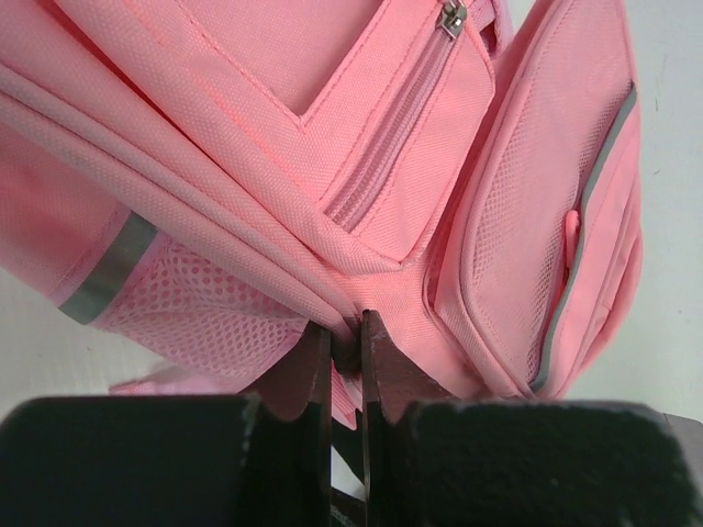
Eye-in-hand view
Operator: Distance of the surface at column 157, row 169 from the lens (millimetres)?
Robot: around 100mm
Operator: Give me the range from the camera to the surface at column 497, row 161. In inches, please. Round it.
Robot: around 7in
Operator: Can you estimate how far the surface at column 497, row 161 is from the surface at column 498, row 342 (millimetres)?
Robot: around 80mm
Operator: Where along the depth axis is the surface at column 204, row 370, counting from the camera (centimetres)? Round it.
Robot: around 15cm
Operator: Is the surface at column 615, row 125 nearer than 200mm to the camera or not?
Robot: no
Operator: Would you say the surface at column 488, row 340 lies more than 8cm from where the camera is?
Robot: yes
